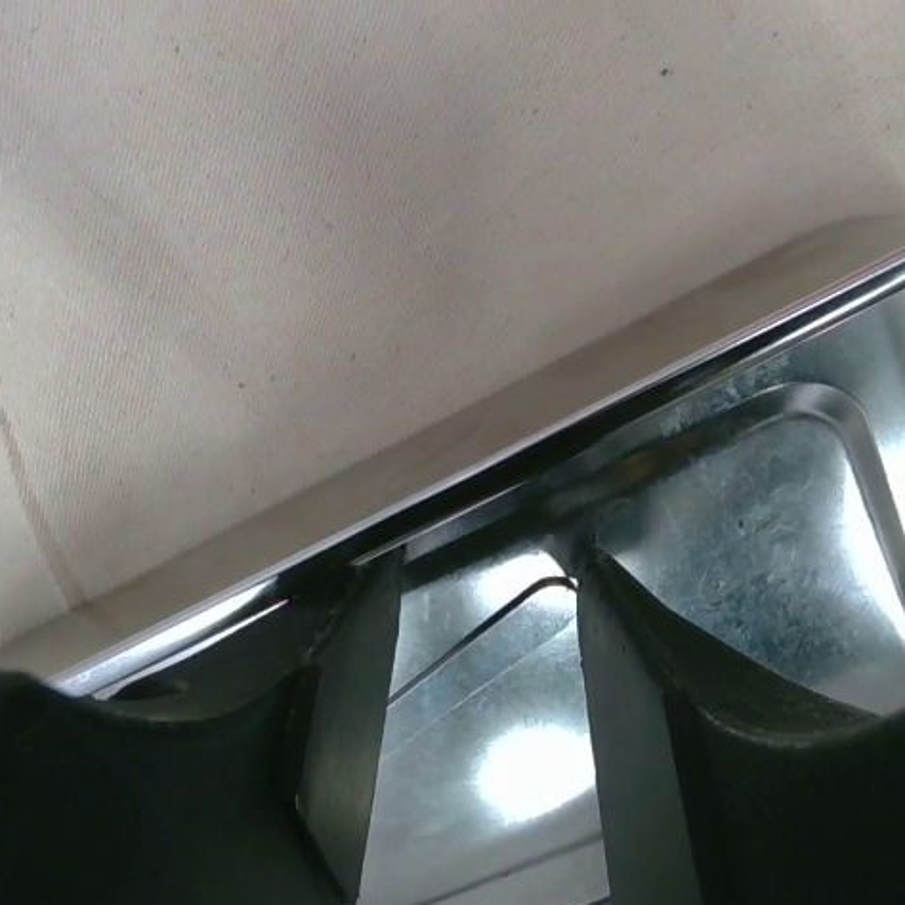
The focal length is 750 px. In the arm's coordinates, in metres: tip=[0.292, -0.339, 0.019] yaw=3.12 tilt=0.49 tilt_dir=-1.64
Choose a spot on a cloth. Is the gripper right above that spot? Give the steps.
Cloth: at (199, 249)
Going straight down, the gripper lands at: (485, 553)
Error right in the picture: about -0.048 m
Error up in the picture: about 0.059 m
Picture right, in the arm's axes = (cos(yaw), sin(yaw)) = (cos(3.12), sin(3.12)) = (-1.000, 0.022)
Picture up, in the arm's axes = (-sin(yaw), cos(yaw)) = (-0.022, -1.000)
Move = error right * picture right + error up * picture up = -0.048 * (-1.000, 0.022) + 0.059 * (-0.022, -1.000) = (0.047, -0.060) m
Goal = tip + move = (0.292, -0.339) + (0.047, -0.060) = (0.339, -0.399) m
Length of the move = sqrt(0.047^2 + (-0.060)^2) = 0.076 m
Lined up (within 0.02 m)? 0.076 >= 0.02, so no
